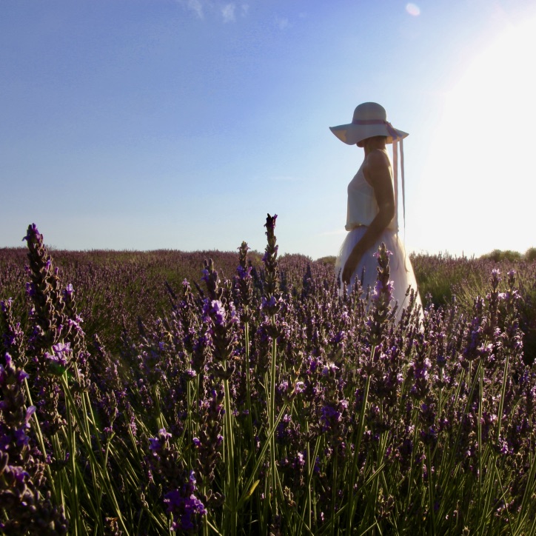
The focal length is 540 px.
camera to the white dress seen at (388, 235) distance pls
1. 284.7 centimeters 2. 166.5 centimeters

1

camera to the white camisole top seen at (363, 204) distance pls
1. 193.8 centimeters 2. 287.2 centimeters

2

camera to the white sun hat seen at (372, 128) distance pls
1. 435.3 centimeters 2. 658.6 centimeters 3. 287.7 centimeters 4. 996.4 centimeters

3

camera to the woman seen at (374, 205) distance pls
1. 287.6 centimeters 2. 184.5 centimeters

1

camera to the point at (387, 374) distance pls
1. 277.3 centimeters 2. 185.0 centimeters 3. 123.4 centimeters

3

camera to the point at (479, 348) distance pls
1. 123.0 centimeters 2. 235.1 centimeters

1

